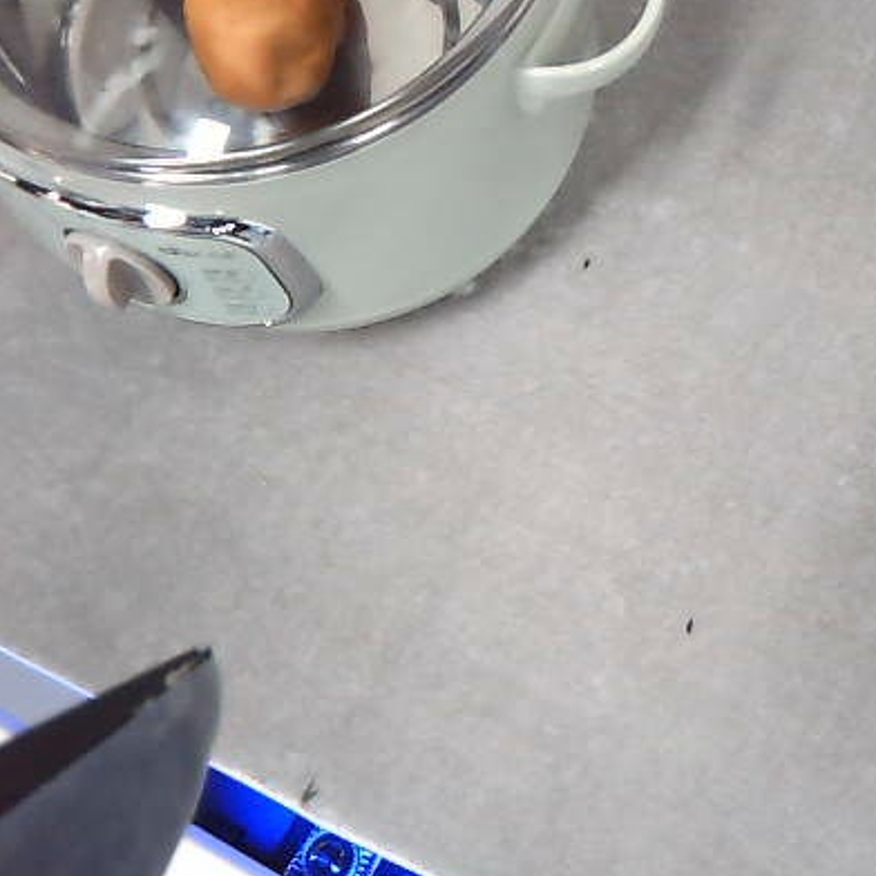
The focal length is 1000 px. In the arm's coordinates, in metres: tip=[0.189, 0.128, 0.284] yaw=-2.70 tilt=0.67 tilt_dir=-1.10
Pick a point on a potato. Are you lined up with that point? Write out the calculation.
Potato: at (264, 21)
Going straight down, the gripper lands at: (594, 752)
Offset right in the picture ≈ -0.119 m
Offset up in the picture ≈ 0.247 m
Picture right, in the arm's axes = (cos(yaw), sin(yaw)) = (cos(-2.70), sin(-2.70)) = (-0.904, -0.427)
Picture up, in the arm's axes = (-sin(yaw), cos(yaw)) = (0.427, -0.904)
Move = offset right × picture right + offset up × picture up = -0.119 × (-0.904, -0.427) + 0.247 × (0.427, -0.904) = (0.213, -0.172) m
Goal = tip + move = (0.189, 0.128) + (0.213, -0.172) = (0.402, -0.044) m
Distance to move = √(0.213² + (-0.172)²) = 0.274 m
Lined up (within 0.02 m)? 0.274 ≥ 0.02, so no
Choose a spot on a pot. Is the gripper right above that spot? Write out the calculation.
Pot: at (392, 197)
Going straight down, the gripper lands at: (594, 752)
Offset right in the picture ≈ -0.070 m
Offset up in the picture ≈ 0.178 m
Picture right, in the arm's axes = (cos(yaw), sin(yaw)) = (cos(-2.70), sin(-2.70)) = (-0.904, -0.427)
Picture up, in the arm's axes = (-sin(yaw), cos(yaw)) = (0.427, -0.904)
Move = offset right × picture right + offset up × picture up = -0.070 × (-0.904, -0.427) + 0.178 × (0.427, -0.904) = (0.139, -0.131) m
Goal = tip + move = (0.189, 0.128) + (0.139, -0.131) = (0.328, -0.003) m
Distance to move = √(0.139² + (-0.131)²) = 0.191 m
Lined up (within 0.02 m)? 0.191 ≥ 0.02, so no
